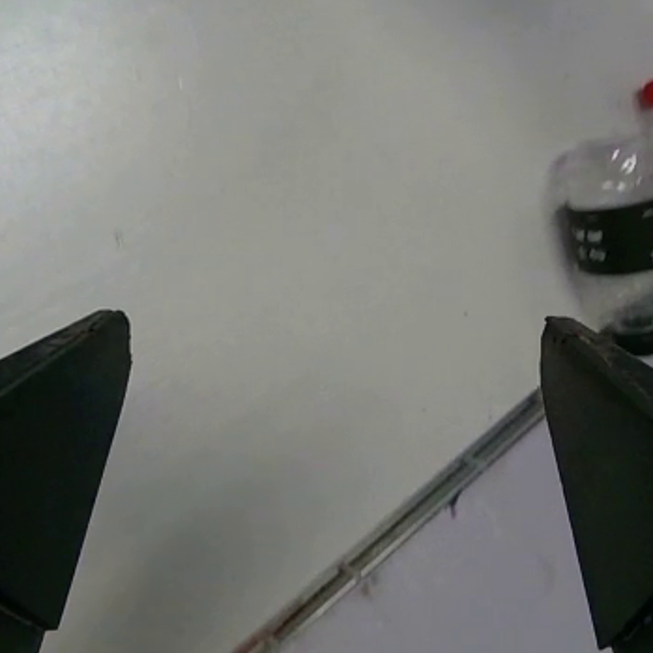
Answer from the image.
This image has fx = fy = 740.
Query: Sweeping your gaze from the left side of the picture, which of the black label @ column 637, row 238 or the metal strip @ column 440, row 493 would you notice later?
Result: the black label
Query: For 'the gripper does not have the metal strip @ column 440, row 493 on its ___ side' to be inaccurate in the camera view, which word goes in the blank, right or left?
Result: right
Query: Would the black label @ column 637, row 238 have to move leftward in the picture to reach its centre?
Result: yes
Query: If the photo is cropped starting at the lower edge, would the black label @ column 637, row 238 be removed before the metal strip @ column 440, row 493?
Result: no
